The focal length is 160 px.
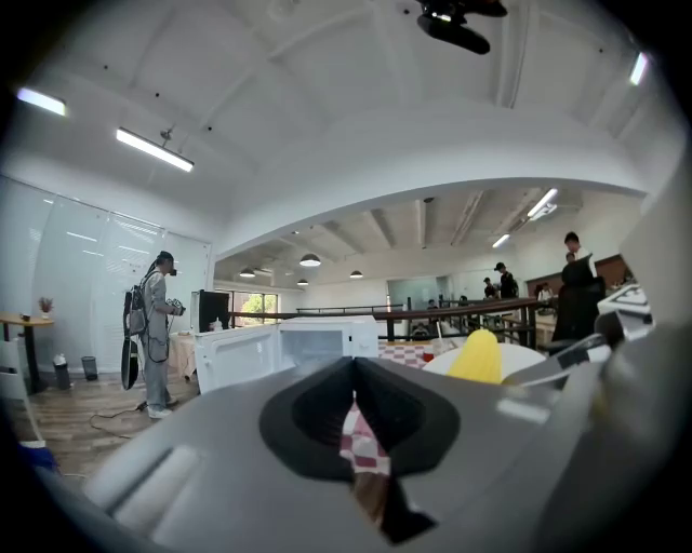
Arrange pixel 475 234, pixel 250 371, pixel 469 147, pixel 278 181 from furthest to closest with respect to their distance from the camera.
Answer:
pixel 475 234, pixel 278 181, pixel 469 147, pixel 250 371

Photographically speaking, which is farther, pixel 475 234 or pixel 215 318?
pixel 475 234

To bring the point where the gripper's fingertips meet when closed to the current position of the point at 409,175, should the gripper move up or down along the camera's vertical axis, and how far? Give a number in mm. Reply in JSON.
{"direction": "up", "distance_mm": 1066}

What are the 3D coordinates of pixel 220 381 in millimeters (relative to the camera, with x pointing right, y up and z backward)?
(-364, -298, -345)

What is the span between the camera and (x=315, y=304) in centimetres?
504.0

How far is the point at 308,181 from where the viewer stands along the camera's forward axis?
194.7cm

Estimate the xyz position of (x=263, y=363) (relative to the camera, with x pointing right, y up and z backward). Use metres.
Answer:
(-0.338, -0.343, -0.563)

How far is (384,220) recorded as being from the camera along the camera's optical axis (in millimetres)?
4089

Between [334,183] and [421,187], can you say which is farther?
[334,183]

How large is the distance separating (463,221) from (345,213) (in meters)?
3.621

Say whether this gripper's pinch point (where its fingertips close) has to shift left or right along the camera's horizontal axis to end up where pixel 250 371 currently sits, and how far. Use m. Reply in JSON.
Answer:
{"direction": "left", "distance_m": 0.362}

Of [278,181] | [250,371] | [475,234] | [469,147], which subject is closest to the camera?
[250,371]

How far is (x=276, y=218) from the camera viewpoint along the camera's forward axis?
2114mm

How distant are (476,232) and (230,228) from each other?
245.78 inches

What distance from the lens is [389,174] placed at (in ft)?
4.920

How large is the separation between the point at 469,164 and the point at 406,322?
444.6 cm

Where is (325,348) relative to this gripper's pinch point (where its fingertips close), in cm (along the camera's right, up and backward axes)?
(-13.5, -34.8, -76.4)

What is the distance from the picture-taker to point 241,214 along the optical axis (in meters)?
2.562

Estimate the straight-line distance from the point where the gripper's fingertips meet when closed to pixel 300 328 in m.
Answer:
0.617

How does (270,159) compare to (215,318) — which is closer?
(215,318)

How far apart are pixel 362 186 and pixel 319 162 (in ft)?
2.770

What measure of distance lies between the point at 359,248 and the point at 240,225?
3362 millimetres

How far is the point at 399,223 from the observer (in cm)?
415.8

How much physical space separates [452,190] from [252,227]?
108.43 inches

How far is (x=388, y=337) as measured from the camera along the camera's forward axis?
1.380 meters

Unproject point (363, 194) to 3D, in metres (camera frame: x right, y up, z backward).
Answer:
(0.160, 0.862, -1.593)

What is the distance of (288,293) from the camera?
17.001ft
